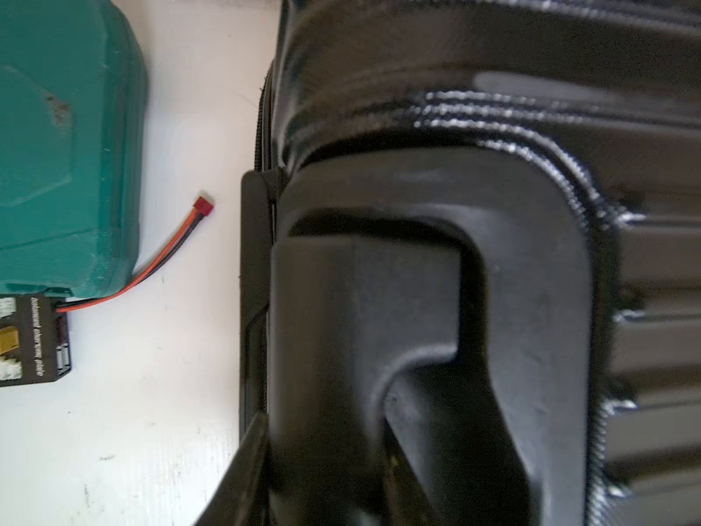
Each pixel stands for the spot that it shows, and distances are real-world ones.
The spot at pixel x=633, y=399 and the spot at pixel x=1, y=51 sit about 32.9 centimeters from each other.
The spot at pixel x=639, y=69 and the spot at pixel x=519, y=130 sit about 3.3 centimeters from each other.
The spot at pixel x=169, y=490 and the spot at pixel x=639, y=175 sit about 35.0 centimeters from each other.
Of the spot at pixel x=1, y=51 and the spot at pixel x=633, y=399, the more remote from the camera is the spot at pixel x=1, y=51.
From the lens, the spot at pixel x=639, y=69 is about 7.2 centimeters away.
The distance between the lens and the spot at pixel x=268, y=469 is 7.5 centimeters.
